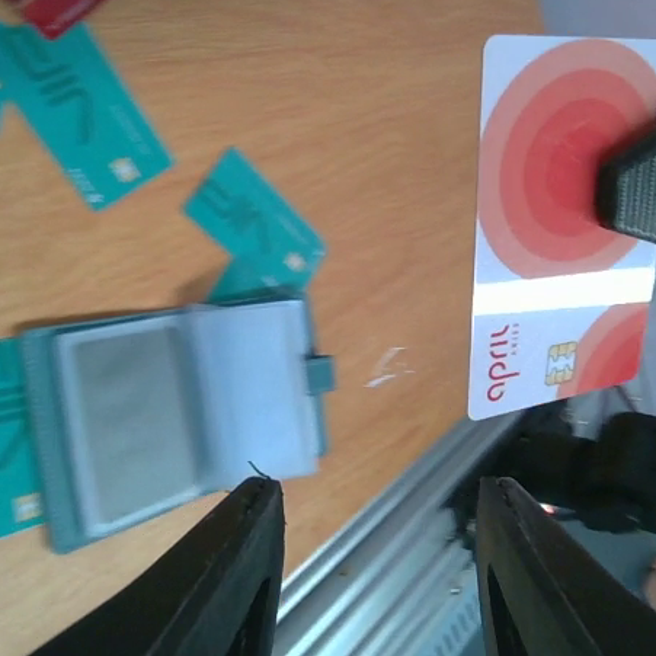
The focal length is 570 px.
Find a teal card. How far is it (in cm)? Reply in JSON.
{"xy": [63, 83], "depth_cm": 26.9}
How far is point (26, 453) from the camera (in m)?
0.252
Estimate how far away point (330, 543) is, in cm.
37.5
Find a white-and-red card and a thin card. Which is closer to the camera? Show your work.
White-and-red card: pixel (563, 284), depth ≈ 13.5 cm
Thin card: pixel (233, 207), depth ≈ 33.2 cm
Compare the depths: 13.5 < 33.2
Closer to the camera: white-and-red card
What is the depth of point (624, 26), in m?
0.606
